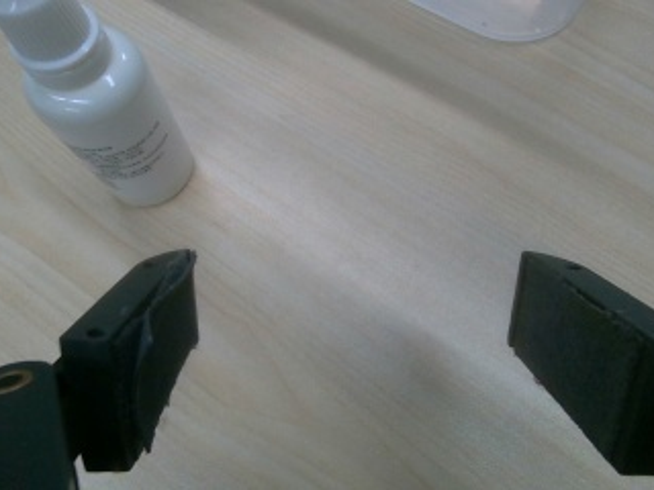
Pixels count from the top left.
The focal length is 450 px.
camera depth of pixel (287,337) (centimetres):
13.6
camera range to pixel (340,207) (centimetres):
15.0
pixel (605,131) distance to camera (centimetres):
16.0
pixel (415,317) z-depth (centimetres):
13.8
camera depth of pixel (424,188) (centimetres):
15.2
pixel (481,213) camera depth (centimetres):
15.0
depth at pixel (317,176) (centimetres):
15.4
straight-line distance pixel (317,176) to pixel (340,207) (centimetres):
1.4
